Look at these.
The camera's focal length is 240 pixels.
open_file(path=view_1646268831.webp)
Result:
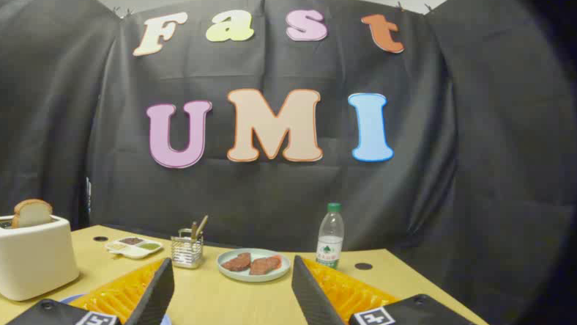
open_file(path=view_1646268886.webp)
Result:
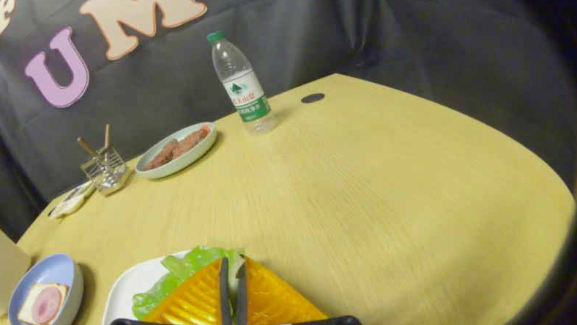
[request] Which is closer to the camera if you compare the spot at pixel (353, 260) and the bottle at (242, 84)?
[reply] spot at pixel (353, 260)
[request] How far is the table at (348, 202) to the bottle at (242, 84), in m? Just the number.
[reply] 0.299
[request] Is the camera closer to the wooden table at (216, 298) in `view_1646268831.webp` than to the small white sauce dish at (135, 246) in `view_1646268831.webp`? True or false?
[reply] true
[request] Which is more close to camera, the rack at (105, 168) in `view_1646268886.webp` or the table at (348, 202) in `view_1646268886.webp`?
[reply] table
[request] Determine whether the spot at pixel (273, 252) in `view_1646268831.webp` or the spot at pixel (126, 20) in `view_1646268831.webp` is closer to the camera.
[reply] spot at pixel (273, 252) in `view_1646268831.webp`
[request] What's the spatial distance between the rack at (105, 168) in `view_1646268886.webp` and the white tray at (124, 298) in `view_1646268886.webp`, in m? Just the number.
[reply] 0.425
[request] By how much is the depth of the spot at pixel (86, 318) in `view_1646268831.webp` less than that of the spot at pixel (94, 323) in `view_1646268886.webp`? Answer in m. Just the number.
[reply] 0.101
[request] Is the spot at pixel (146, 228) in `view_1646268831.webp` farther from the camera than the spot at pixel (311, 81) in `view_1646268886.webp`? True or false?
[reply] true
